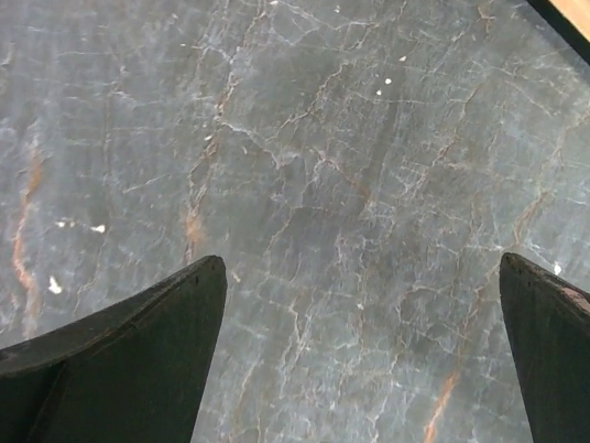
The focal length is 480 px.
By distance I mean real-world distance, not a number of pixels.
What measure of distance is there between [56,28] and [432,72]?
0.208m

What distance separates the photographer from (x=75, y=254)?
0.300m

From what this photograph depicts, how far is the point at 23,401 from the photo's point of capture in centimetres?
6.8

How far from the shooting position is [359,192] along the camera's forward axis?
0.252 metres

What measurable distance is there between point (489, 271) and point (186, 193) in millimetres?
171

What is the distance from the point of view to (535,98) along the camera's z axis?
0.222m

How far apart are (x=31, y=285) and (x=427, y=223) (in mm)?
238

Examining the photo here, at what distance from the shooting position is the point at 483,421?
0.254 meters

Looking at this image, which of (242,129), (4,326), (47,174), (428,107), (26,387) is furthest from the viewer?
(4,326)

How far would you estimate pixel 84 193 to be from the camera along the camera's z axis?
0.292 meters

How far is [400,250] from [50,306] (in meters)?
0.213

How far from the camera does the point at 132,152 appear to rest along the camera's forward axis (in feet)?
0.921

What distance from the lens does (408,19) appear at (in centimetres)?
23.2

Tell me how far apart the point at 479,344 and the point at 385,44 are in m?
0.167

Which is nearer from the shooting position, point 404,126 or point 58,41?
point 404,126

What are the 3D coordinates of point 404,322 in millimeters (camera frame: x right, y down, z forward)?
(60, 55, 257)

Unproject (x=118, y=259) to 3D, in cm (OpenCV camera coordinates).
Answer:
(-10.1, 2.2, 29.4)

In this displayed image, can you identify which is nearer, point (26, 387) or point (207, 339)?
point (26, 387)

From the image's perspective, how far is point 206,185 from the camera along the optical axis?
273 millimetres

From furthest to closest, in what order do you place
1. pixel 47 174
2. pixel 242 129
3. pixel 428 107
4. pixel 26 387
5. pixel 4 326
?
1. pixel 4 326
2. pixel 47 174
3. pixel 242 129
4. pixel 428 107
5. pixel 26 387

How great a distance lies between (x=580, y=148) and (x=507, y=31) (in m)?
0.069

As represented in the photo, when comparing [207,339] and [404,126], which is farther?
[404,126]

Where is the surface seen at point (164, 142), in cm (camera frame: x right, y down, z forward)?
(-7.1, -4.4, 27.5)
